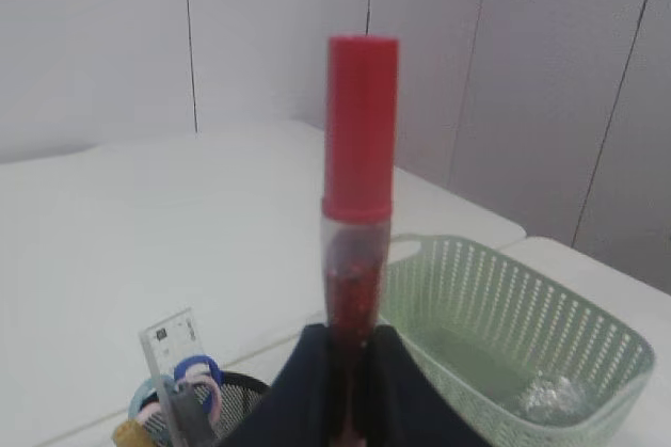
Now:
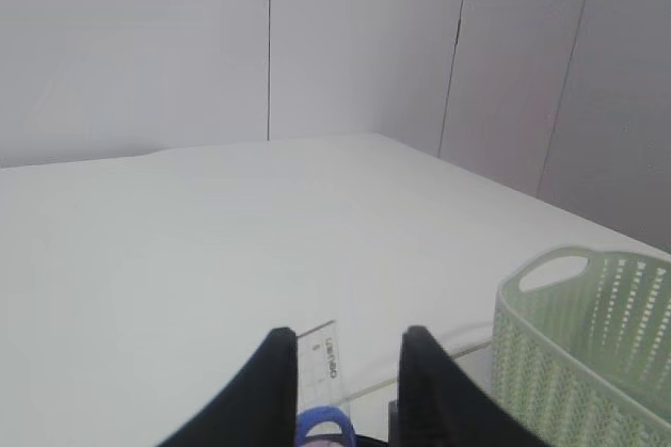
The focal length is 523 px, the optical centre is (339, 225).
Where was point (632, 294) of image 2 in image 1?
[455, 266]
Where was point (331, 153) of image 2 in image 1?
[254, 143]
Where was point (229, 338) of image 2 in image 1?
[157, 314]
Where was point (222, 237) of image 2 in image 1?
[152, 229]
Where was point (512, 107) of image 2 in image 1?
[423, 92]
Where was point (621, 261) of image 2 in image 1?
[446, 242]
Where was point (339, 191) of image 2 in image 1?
[258, 181]
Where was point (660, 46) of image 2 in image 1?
[546, 37]
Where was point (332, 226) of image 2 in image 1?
[249, 215]
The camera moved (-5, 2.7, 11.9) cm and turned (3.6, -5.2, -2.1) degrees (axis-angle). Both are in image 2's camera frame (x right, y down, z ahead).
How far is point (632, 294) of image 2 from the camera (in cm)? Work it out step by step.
Match in image 1: (455, 266)
Lens distortion: small
With the camera's turn undone = (455, 266) rotated by (-3.6, 5.2, 2.1) degrees = (505, 306)
Shift in x = 505 - 632 = -127 px
Pixels from centre = 505 - 339 = 166 px
Depth = (focal length · move right - pixels from centre · move ahead) / shift = (523 · (-5) - 166 · 11.9) / (-127) = (-2615 - 1975.4) / (-127) = -4590.4 / (-127) = 36.1 cm
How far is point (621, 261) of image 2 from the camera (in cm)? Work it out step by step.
Match in image 1: (446, 242)
Lens distortion: small
With the camera's turn undone = (446, 242) rotated by (-3.6, 5.2, 2.1) degrees = (496, 281)
Shift in x = 496 - 621 = -125 px
Pixels from centre = 496 - 339 = 157 px
Depth = (focal length · move right - pixels from centre · move ahead) / shift = (523 · (-5) - 157 · 11.9) / (-125) = (-2615 - 1868.3) / (-125) = -4483.3 / (-125) = 35.9 cm
